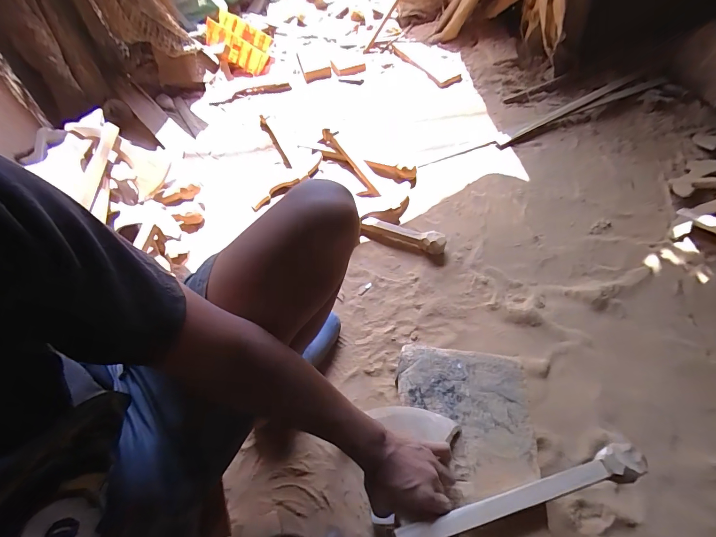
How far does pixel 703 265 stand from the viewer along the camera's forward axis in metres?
0.86

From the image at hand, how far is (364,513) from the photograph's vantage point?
62.9cm

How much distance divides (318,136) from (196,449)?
89.2 cm

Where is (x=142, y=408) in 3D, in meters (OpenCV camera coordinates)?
(-0.237, 0.154, 0.393)

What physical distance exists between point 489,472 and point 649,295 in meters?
0.61

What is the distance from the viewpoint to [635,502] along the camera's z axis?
2.047 feet

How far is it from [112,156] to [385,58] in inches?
37.29

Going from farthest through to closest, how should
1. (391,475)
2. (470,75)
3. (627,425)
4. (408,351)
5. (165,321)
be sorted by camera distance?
(470,75) → (627,425) → (408,351) → (391,475) → (165,321)

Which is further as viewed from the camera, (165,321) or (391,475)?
(391,475)

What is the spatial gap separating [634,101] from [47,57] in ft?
5.56

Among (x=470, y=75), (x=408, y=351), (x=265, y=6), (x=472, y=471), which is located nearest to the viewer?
(x=472, y=471)

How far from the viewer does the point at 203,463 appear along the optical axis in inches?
17.46

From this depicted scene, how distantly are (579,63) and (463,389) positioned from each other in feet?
3.73

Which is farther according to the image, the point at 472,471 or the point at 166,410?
the point at 472,471

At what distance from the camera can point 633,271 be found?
85.3 cm

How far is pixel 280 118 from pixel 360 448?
3.505 feet

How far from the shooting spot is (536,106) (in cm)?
117.9

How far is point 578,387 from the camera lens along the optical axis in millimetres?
729

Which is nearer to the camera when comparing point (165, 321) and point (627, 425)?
point (165, 321)

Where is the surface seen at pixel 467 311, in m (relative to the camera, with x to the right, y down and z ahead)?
(0.254, 0.100, 0.827)

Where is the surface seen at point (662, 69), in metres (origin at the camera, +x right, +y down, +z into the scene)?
(1.005, -0.657, 1.178)

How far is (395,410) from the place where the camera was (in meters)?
0.56

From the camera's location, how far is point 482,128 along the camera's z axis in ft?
3.52
